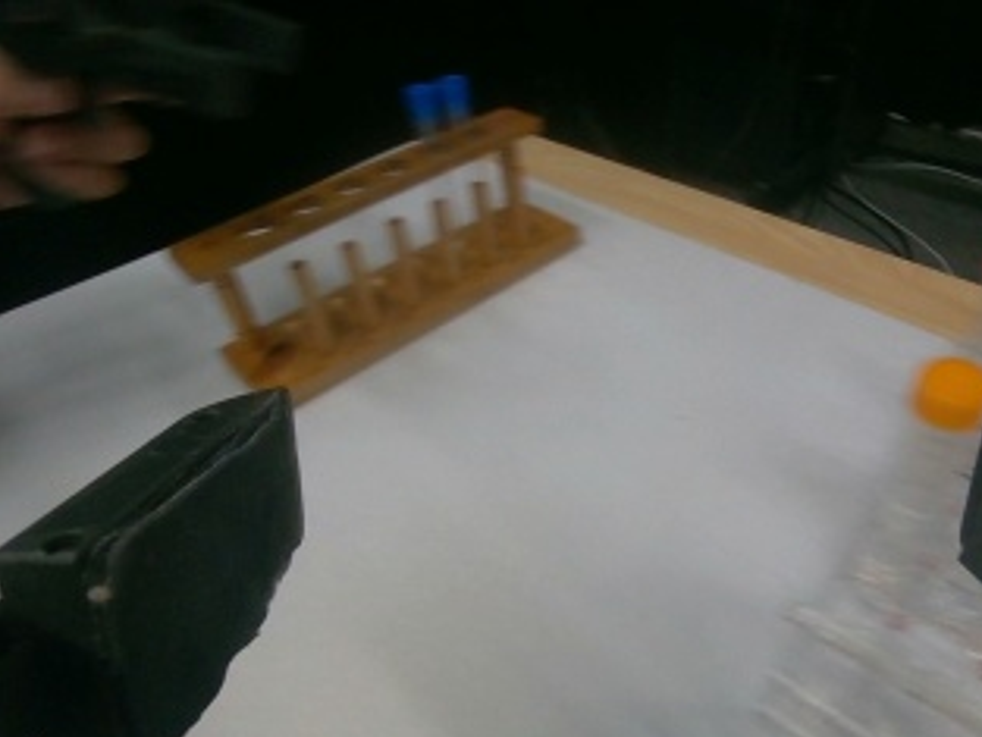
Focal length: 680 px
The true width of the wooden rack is 105 millimetres.
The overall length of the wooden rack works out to 199 millimetres.
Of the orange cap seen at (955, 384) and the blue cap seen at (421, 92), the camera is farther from the blue cap.
